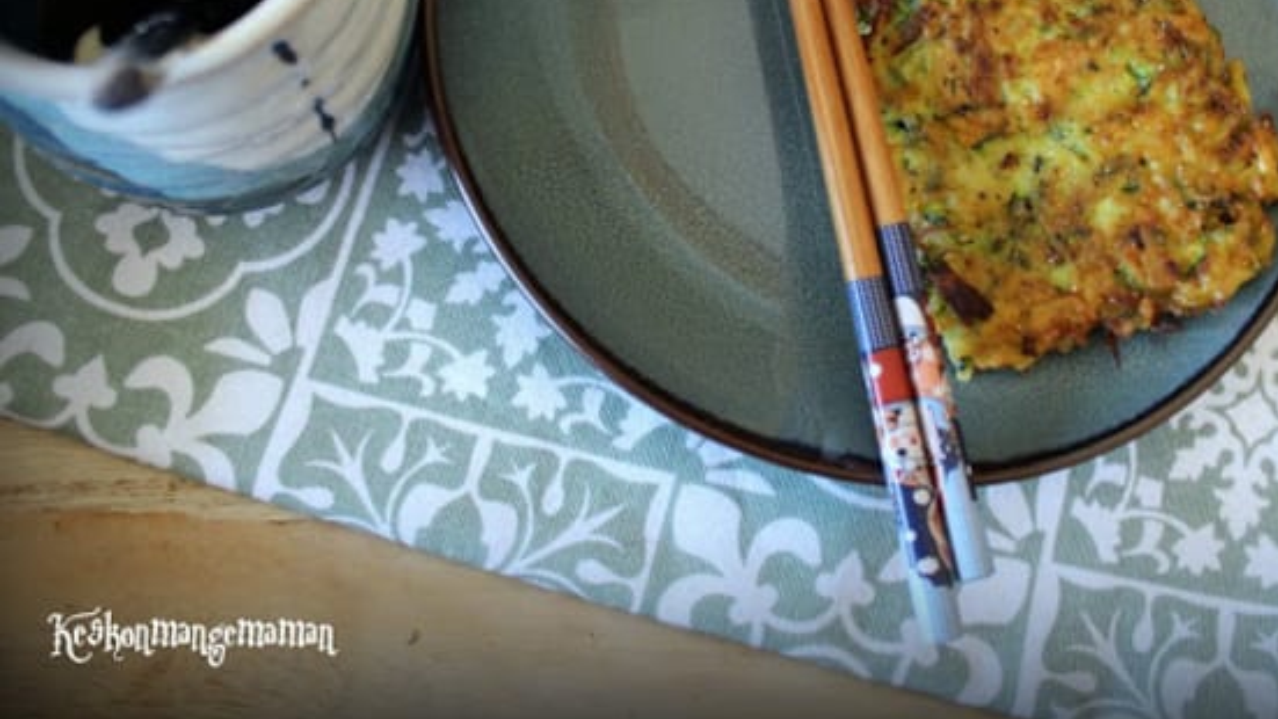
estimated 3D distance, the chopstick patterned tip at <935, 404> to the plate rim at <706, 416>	5 centimetres
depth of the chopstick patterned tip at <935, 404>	43 centimetres
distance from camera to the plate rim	44 centimetres
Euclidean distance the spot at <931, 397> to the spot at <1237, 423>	10 centimetres
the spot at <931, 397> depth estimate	43 centimetres
